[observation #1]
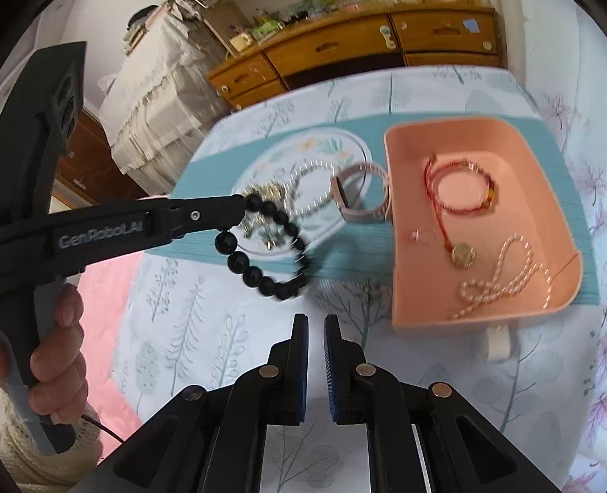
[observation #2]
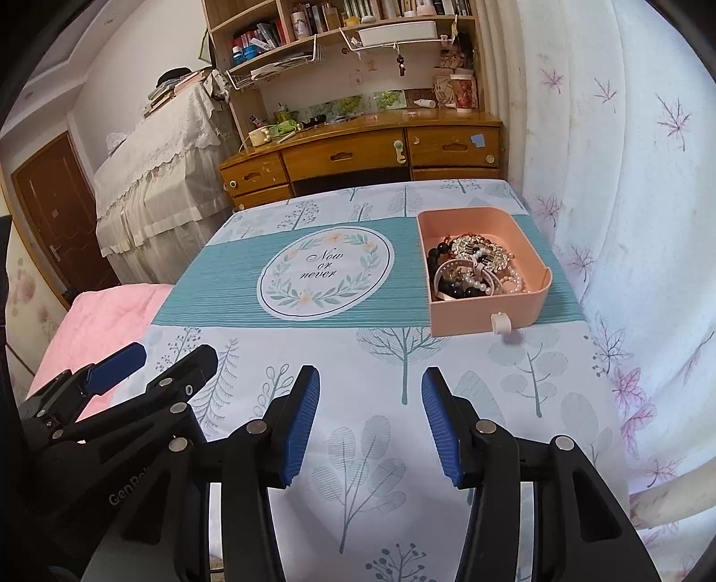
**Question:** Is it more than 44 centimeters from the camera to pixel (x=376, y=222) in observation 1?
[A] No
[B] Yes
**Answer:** A

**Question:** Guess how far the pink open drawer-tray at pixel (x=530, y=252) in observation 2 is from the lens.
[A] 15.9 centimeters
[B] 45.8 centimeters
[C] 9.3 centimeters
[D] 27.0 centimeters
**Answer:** D

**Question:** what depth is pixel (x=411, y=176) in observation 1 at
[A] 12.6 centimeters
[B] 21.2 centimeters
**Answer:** B

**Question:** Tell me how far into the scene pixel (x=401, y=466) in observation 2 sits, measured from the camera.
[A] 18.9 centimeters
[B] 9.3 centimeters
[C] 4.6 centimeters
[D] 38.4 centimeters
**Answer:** A

